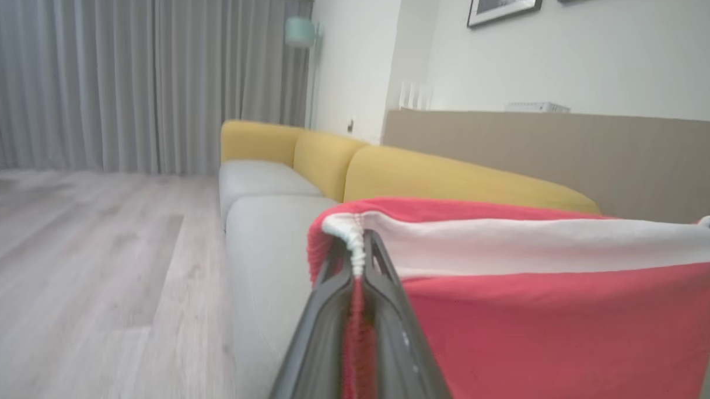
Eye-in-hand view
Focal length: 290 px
* **distance camera to the point at (86,245):** 4.7 ft
* **the point at (157,265) camera range:** 4.4 ft
* **camera depth of the point at (212,334):** 3.2 ft
* **true distance the point at (157,265) to the point at (212,334):** 2.0 ft
* **depth order the point at (492,61) vs the point at (297,283) - farther:** The point at (492,61)
* **the point at (301,86) distance from viewpoint:** 11.7 ft
* **spatial distance the point at (297,283) to the point at (301,86):** 10.9 ft
